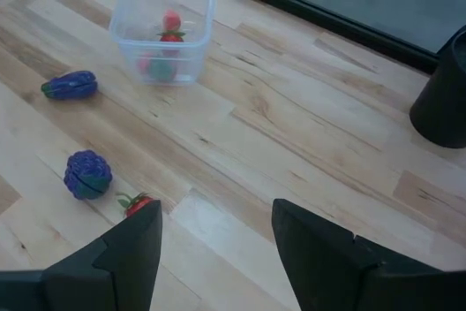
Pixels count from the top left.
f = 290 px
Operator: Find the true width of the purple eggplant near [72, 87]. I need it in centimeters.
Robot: 3.1 centimeters
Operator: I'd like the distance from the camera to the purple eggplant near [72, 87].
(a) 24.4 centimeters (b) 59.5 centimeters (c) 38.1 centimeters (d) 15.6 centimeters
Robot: c
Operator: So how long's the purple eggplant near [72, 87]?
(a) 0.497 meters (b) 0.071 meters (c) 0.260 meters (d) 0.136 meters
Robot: b
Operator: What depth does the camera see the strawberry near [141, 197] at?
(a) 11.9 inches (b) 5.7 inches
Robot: a
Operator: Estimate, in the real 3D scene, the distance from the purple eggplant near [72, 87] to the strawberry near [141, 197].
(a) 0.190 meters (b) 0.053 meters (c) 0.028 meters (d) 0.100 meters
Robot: a
